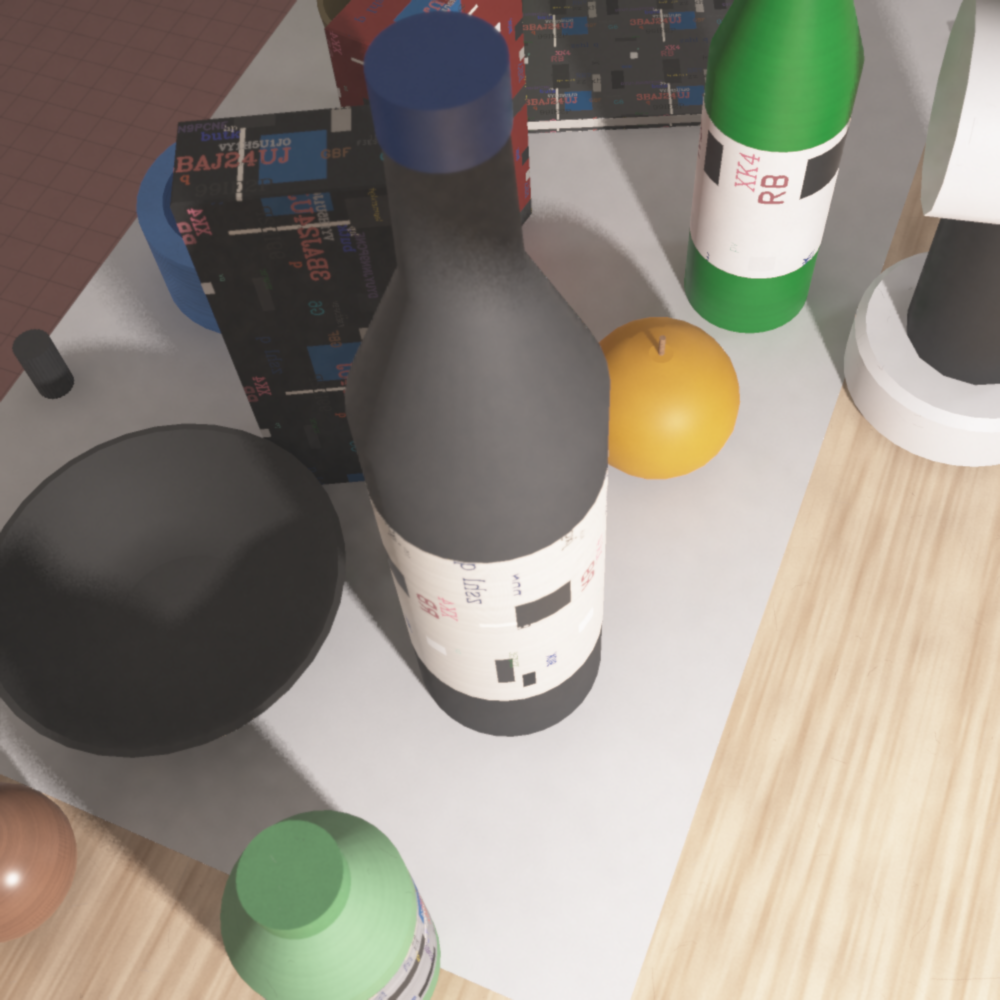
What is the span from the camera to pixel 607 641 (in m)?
0.511

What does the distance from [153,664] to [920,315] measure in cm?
35.3

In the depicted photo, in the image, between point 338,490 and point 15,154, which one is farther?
point 15,154

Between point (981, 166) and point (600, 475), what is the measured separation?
0.576ft

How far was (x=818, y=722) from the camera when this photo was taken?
0.490 m

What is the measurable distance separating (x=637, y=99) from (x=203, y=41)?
1.158m

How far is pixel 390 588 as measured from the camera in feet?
1.738

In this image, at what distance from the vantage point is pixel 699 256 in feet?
1.853

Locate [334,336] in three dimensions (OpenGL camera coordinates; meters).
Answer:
(-0.063, 0.062, -0.467)

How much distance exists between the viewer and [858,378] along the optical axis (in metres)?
0.548

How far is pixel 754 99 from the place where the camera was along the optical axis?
1.545 feet

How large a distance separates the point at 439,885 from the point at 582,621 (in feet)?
0.393

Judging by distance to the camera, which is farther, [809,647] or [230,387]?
[230,387]

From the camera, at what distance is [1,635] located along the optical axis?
1.605 feet

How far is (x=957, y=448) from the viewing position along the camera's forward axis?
52.9cm

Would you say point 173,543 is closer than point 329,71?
Yes

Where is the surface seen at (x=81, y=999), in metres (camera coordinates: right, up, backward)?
(-0.153, -0.183, -0.452)
